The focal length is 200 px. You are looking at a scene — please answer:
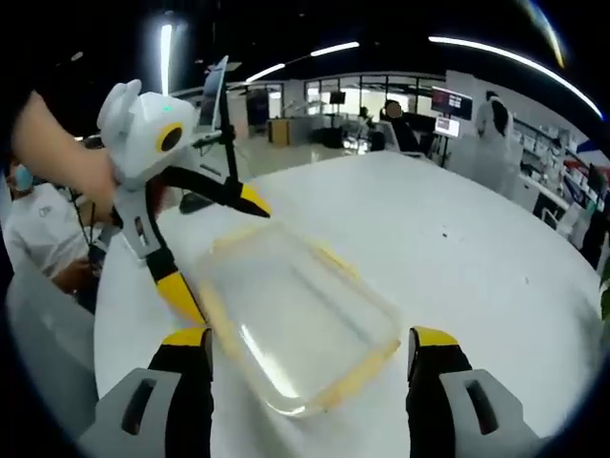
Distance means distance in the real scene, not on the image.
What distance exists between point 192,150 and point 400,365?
0.31 m

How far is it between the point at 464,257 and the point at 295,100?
5.90 m

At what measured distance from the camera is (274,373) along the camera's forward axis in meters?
0.15

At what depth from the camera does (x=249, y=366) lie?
0.16 m

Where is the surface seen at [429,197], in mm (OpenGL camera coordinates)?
(329, 102, -470)

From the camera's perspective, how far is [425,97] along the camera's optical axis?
11.329 feet

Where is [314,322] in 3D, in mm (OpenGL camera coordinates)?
(6, -94, -203)

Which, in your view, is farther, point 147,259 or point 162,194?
point 162,194

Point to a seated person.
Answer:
[42, 239]

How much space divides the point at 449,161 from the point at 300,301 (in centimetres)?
379.5

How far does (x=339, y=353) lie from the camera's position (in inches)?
6.73

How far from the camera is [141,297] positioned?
21.1 cm

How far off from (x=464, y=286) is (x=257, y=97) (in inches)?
226.85

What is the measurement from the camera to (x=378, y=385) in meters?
0.14

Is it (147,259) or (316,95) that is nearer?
(147,259)

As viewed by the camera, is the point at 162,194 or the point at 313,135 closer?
the point at 162,194

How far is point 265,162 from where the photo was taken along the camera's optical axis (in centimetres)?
341.0

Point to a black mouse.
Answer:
(194,202)

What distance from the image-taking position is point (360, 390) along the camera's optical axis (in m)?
0.14

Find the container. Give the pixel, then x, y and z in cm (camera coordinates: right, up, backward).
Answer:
[296, 320], at (-1.2, -9.2, -20.4)
